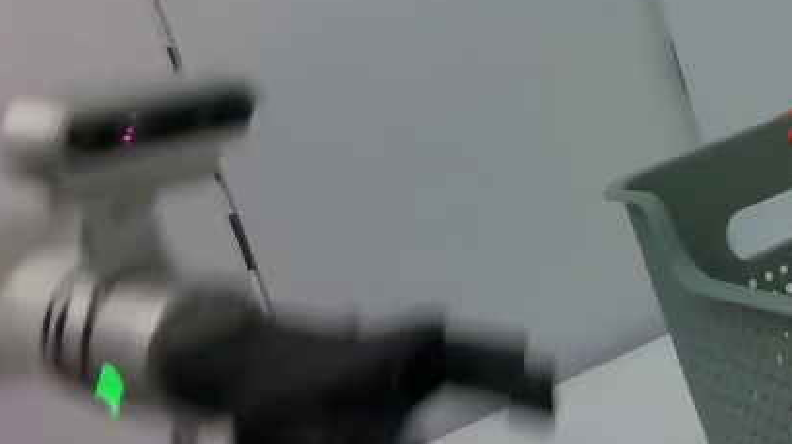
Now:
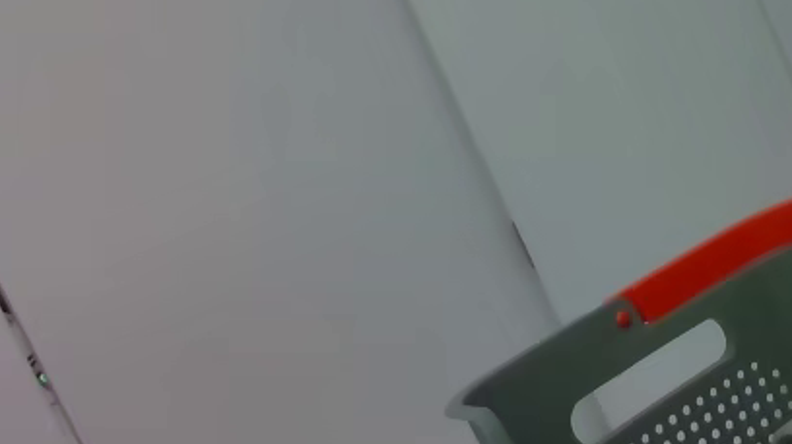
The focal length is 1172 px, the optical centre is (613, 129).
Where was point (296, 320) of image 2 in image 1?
[445, 106]
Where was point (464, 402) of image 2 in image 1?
[626, 187]
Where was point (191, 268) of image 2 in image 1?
[350, 37]
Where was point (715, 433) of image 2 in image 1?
out of view
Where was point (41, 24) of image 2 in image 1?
out of view
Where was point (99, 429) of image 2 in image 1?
[248, 179]
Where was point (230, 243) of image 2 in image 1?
[390, 18]
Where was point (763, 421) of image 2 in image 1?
out of view
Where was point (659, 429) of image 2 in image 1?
out of view
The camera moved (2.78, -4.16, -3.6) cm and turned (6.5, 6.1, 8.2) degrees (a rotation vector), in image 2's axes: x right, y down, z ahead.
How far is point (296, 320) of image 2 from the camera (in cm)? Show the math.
In image 1: (445, 106)
Lens distortion: small
Corrected for the turn = (445, 106) rotated by (-6.5, -6.1, -8.2) degrees = (322, 274)
Parallax in y = 274 − 320 = -46 px
Pixels from centre = 274 − 129 = 145 px
Depth = (focal length × move down − pixels from centre × move ahead) / parallax = (1172 × (-4.16) − 145 × (-3.6)) / (-46) = (-4875.52 − (-522)) / (-46) = -4353.52 / (-46) = 94.6 cm
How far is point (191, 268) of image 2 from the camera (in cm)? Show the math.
In image 1: (350, 37)
Lens distortion: small
Corrected for the turn = (350, 37) rotated by (-6.5, -6.1, -8.2) degrees = (214, 218)
Parallax in y = 218 − 268 = -50 px
Pixels from centre = 218 − 129 = 89 px
Depth = (focal length × move down − pixels from centre × move ahead) / parallax = (1172 × (-4.16) − 89 × (-3.6)) / (-50) = (-4875.52 − (-320.4)) / (-50) = -4555.12 / (-50) = 91.1 cm
